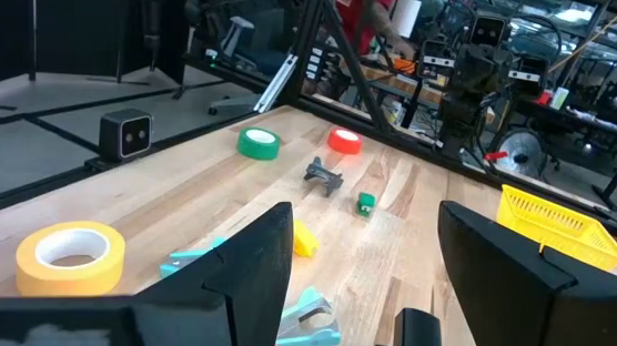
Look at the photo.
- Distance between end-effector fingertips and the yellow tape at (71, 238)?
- ~259 millimetres
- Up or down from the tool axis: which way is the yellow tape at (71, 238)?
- down
